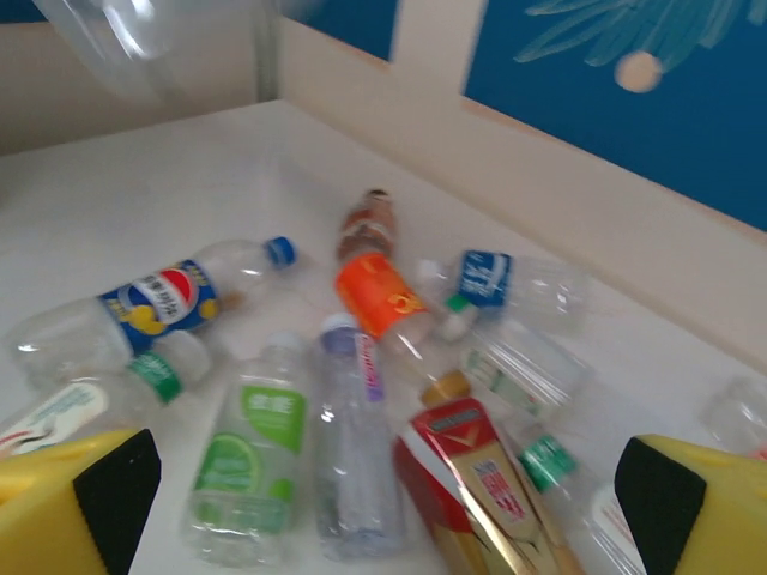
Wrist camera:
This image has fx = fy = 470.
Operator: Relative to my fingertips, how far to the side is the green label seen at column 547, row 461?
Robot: right by 10.6cm
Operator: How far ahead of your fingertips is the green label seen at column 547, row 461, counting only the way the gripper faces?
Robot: ~15.6cm
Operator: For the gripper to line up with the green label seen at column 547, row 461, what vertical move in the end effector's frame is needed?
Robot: down by 16.9cm
